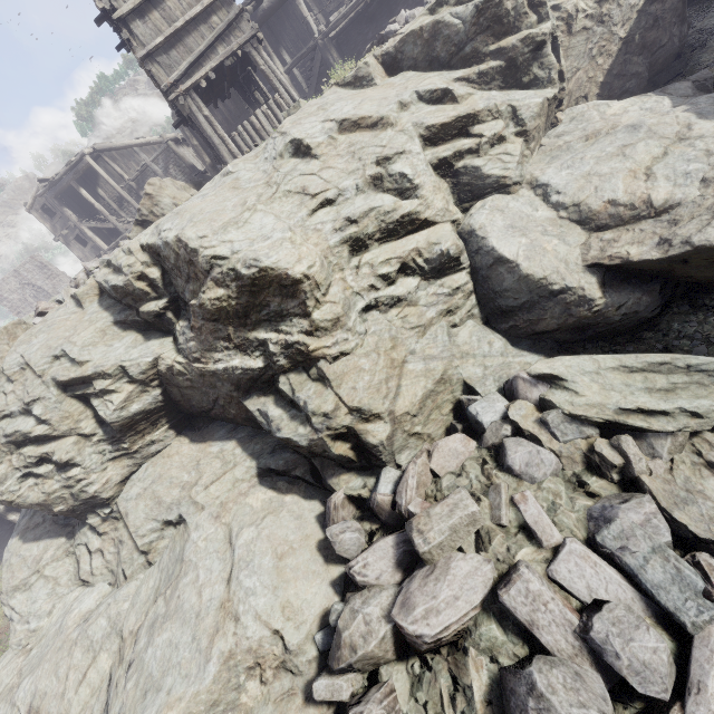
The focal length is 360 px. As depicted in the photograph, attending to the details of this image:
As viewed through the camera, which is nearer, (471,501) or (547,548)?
(547,548)

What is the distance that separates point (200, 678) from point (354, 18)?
24476 millimetres

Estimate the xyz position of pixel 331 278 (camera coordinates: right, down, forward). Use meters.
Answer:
(-0.46, -1.45, 6.60)

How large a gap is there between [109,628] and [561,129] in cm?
1574

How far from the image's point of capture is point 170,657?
556 centimetres

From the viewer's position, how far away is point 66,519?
9.78m

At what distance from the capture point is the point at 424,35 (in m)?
8.63

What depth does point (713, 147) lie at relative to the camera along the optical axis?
598cm

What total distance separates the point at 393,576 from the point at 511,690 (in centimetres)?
182

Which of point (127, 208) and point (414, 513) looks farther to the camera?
point (127, 208)

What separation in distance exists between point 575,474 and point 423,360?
114 inches

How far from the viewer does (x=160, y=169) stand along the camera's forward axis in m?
29.1

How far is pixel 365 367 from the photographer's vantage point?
6.17m

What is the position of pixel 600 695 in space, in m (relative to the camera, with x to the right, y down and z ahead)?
(2.30, 3.20, 3.37)

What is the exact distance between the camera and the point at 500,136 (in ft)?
25.1

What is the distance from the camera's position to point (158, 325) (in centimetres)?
770

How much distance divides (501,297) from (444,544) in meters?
4.62

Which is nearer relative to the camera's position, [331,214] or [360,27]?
[331,214]

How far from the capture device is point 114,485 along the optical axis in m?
8.51

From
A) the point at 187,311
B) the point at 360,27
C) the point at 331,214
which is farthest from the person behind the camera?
the point at 360,27

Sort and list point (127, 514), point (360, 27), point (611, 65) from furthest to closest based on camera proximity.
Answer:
1. point (360, 27)
2. point (611, 65)
3. point (127, 514)

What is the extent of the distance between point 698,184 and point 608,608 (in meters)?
6.24

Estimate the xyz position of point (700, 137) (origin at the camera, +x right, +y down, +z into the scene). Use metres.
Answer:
(6.06, -3.87, 6.31)
